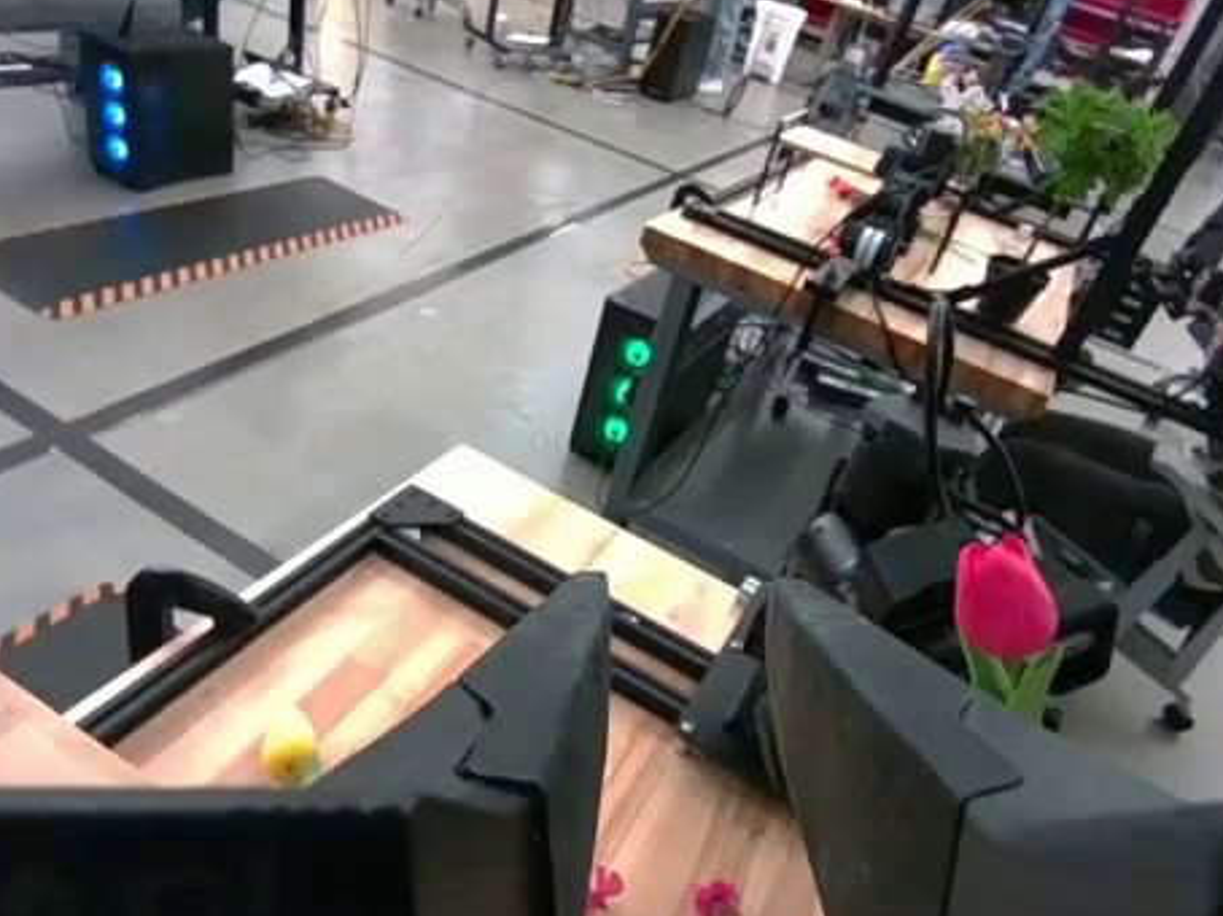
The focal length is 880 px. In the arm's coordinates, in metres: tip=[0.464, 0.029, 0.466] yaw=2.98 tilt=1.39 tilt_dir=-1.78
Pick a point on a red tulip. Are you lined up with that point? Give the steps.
Red tulip: pixel (1006, 596)
Spot straight below the gripper: below the image
Gap right in the image ≈ 0.160 m
Gap up in the image ≈ 0.167 m
Image right, in the arm's axes = (cos(yaw), sin(yaw)) = (cos(2.98), sin(2.98)) = (-0.987, 0.161)
Image up, in the arm's axes = (-sin(yaw), cos(yaw)) = (-0.161, -0.987)
Move = gap right * image right + gap up * image up = 0.160 * (-0.987, 0.161) + 0.167 * (-0.161, -0.987) = (-0.185, -0.139) m
Goal = tip + move = (0.464, 0.029) + (-0.185, -0.139) = (0.279, -0.110) m
Distance to move = sqrt((-0.185)^2 + (-0.139)^2) = 0.231 m
Lined up (within 0.02 m)? 0.231 >= 0.02, so no
